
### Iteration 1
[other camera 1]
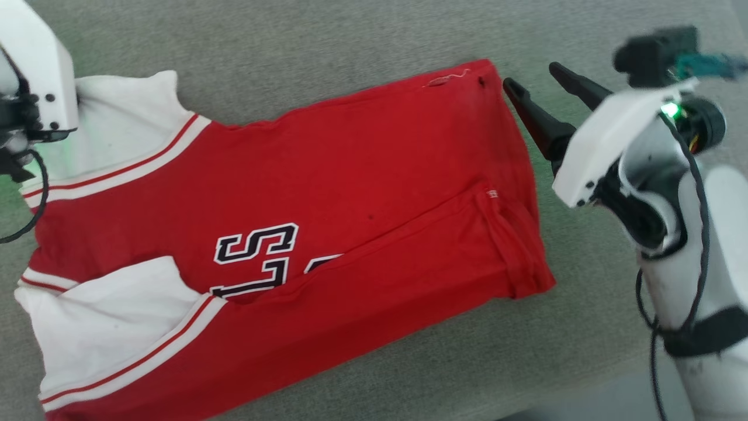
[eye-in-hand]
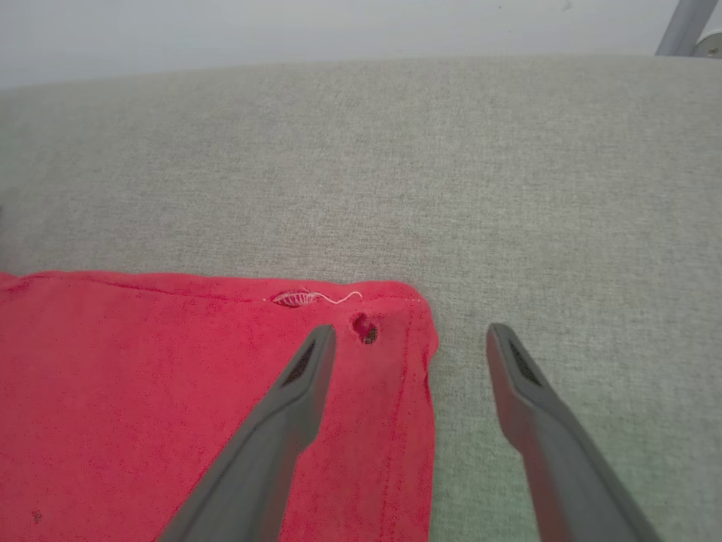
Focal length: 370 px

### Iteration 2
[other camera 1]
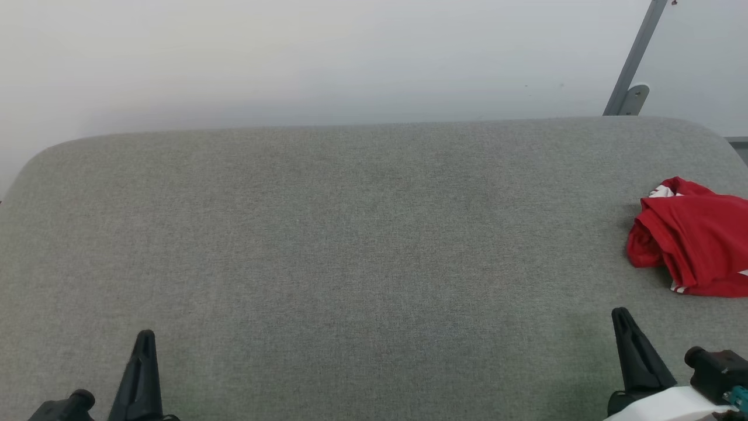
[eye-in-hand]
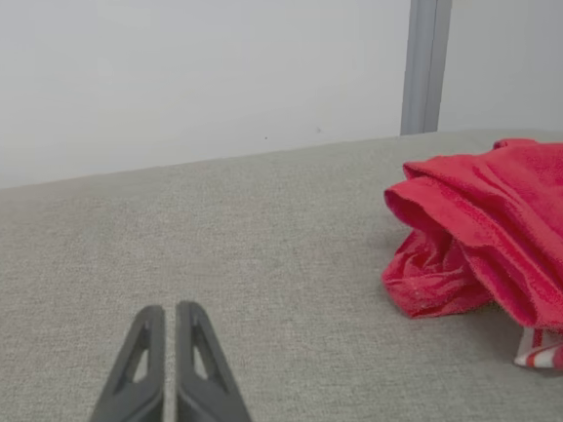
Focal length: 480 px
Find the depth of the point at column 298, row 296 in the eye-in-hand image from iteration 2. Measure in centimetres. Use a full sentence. The depth of the point at column 298, row 296 in the eye-in-hand image from iteration 2 is 27 cm.
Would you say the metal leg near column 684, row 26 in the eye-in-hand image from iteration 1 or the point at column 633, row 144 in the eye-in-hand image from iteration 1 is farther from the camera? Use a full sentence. Of the metal leg near column 684, row 26 in the eye-in-hand image from iteration 1 and the point at column 633, row 144 in the eye-in-hand image from iteration 1, the one with the larger depth is the metal leg near column 684, row 26 in the eye-in-hand image from iteration 1.
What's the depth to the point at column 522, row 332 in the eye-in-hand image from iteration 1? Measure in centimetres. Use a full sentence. The point at column 522, row 332 in the eye-in-hand image from iteration 1 is at a depth of 15 cm.
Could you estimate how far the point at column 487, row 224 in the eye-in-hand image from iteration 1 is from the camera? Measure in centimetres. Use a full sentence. In camera coordinates, the point at column 487, row 224 in the eye-in-hand image from iteration 1 has a depth of 18 cm.
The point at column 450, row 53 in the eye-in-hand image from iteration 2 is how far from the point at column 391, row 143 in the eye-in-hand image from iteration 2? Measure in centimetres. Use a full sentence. The point at column 391, row 143 in the eye-in-hand image from iteration 2 and the point at column 450, row 53 in the eye-in-hand image from iteration 2 sit about 28 cm from each other.
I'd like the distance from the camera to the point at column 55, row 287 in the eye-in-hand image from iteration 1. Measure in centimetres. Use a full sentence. The camera sees the point at column 55, row 287 in the eye-in-hand image from iteration 1 at a depth of 21 cm.
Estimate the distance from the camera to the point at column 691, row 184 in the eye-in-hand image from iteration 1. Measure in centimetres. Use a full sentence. The distance between the lens and the point at column 691, row 184 in the eye-in-hand image from iteration 1 is 17 cm.
